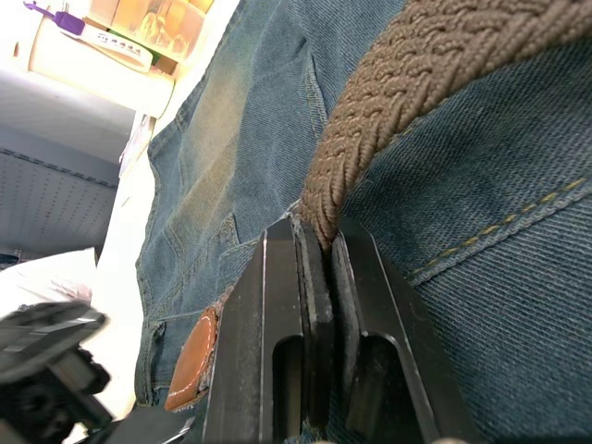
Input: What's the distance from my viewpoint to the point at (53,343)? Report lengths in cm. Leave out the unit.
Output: 13.4
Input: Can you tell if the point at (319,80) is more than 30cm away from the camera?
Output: no
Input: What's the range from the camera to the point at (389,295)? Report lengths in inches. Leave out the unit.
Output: 2.5
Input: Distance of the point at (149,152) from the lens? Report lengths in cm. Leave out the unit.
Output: 49.7
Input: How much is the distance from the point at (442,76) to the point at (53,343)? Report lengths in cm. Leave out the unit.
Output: 15.4
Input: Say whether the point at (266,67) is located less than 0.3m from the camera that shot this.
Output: yes
